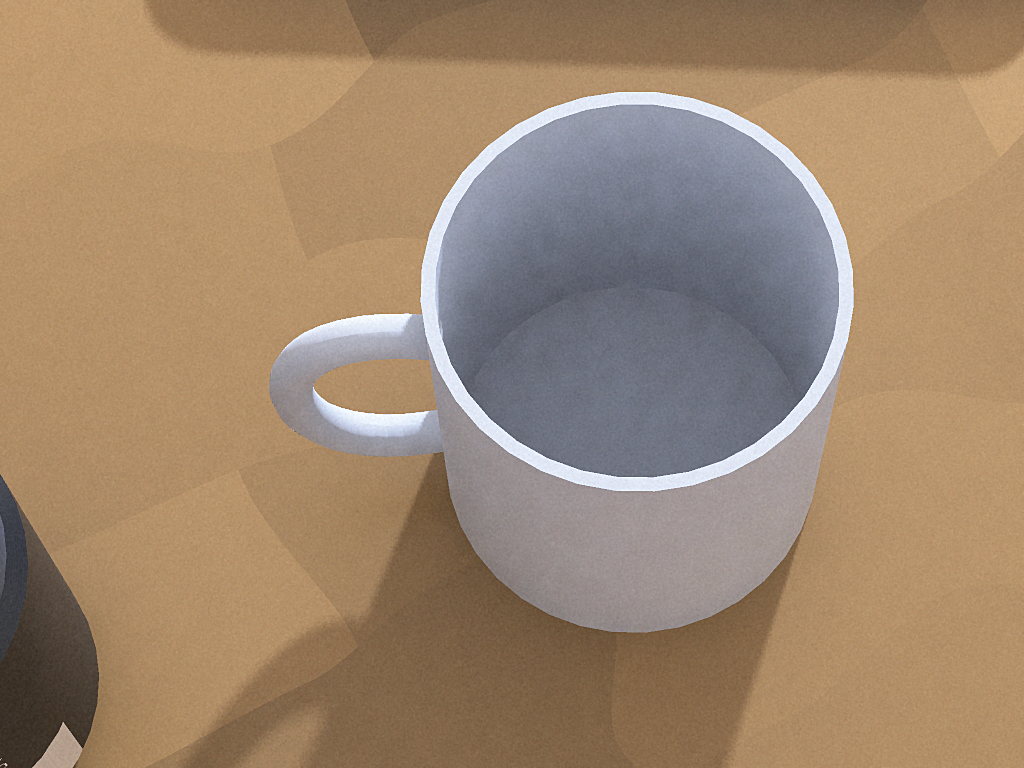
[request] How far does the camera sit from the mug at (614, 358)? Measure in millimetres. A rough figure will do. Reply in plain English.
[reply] Close to 699 millimeters.
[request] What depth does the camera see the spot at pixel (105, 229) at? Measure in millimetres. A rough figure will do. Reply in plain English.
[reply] Looks like 720 millimeters.
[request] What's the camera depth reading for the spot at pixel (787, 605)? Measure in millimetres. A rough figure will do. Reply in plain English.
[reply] 680 millimeters.
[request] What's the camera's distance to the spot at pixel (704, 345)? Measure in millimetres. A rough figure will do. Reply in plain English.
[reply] Looks like 700 millimeters.
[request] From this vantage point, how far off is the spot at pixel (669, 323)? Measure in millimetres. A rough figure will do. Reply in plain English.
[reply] About 702 millimeters from the camera.
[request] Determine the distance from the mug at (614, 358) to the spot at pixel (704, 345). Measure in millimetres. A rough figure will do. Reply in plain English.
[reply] Looks like 22 millimeters.
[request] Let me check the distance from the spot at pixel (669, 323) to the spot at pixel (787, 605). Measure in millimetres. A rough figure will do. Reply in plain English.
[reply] Around 76 millimeters.
